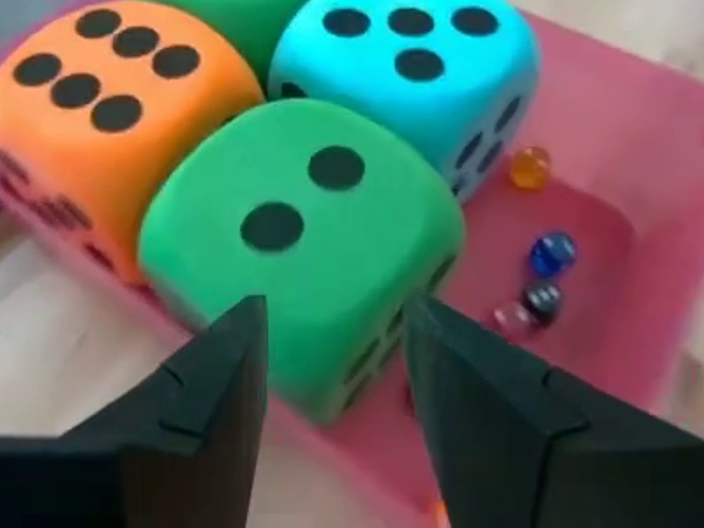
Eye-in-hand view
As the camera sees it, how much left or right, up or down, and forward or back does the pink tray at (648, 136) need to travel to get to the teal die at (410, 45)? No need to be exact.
10 cm left, then 3 cm up, then 3 cm back
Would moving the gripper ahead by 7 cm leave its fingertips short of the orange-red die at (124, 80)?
yes
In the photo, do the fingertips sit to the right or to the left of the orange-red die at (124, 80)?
right
